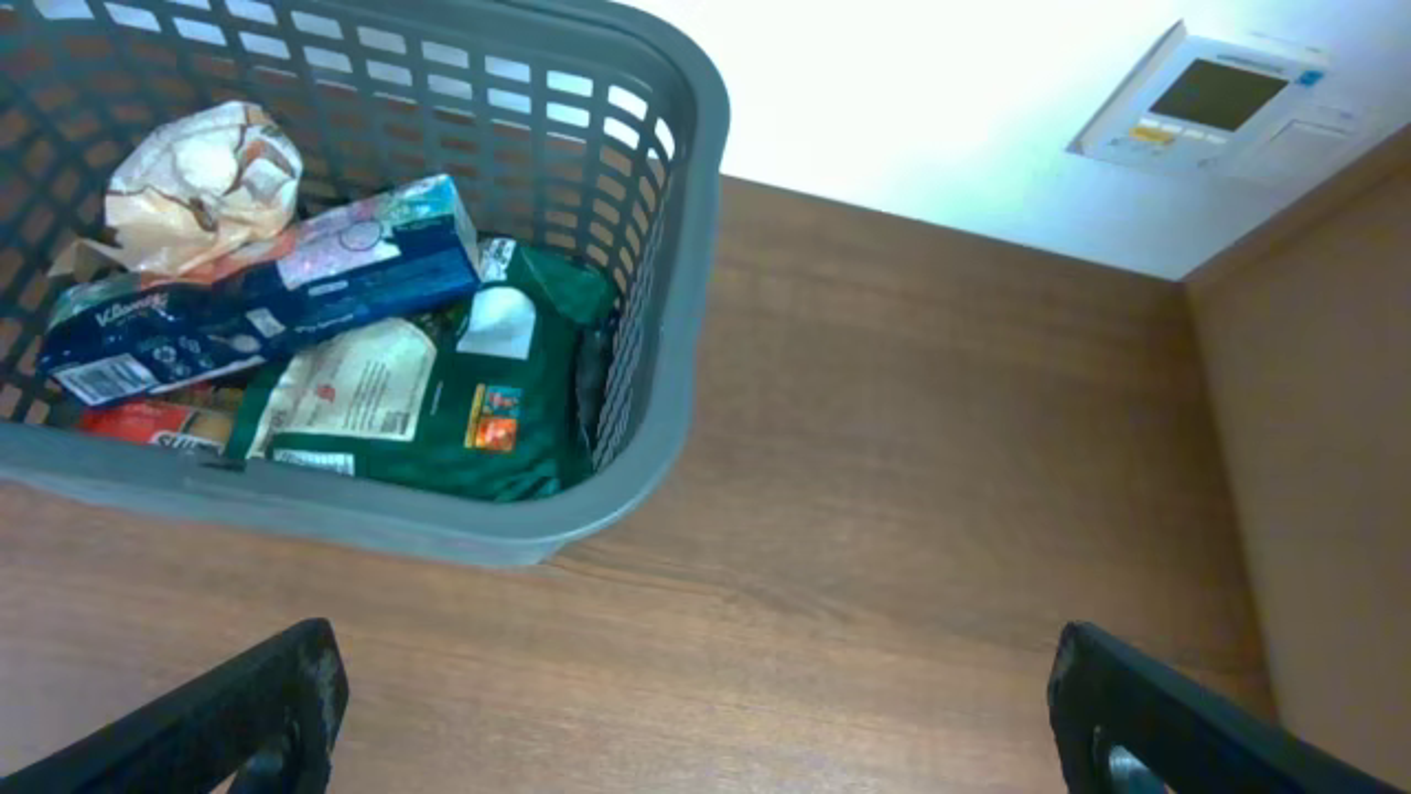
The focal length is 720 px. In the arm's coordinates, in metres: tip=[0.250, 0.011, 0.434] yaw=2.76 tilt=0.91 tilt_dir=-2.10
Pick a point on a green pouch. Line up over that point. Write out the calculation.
Green pouch: pixel (424, 404)
Spot straight below the gripper: (576, 732)
Error right in the picture ~ -0.112 m
Error up in the picture ~ 0.178 m
Picture right, in the arm's axes = (cos(yaw), sin(yaw)) = (cos(2.76), sin(2.76)) = (-0.928, 0.372)
Picture up, in the arm's axes = (-sin(yaw), cos(yaw)) = (-0.372, -0.928)
Move = error right * picture right + error up * picture up = -0.112 * (-0.928, 0.372) + 0.178 * (-0.372, -0.928) = (0.038, -0.207) m
New position = tip + move = (0.250, 0.011) + (0.038, -0.207) = (0.288, -0.196) m
Distance to move = sqrt(0.038**2 + (-0.207)**2) = 0.210 m
Lined up before moving (within 0.02 m)? 0.210 >= 0.02, so no
